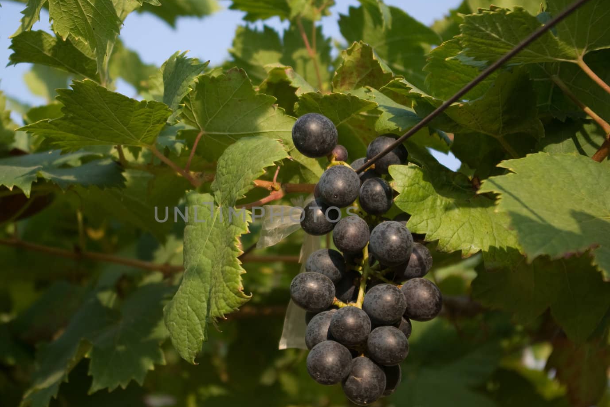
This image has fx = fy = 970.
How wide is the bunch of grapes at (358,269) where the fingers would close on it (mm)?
My estimate is 56 mm.
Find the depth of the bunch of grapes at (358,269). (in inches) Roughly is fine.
16 in or so.
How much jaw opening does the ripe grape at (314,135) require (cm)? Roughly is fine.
Maybe 2 cm.
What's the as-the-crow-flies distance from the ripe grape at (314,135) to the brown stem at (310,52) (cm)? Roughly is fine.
Around 19 cm.
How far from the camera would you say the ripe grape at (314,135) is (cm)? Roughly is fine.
Around 41 cm.
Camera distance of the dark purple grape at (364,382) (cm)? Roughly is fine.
The dark purple grape at (364,382) sits about 38 cm away.
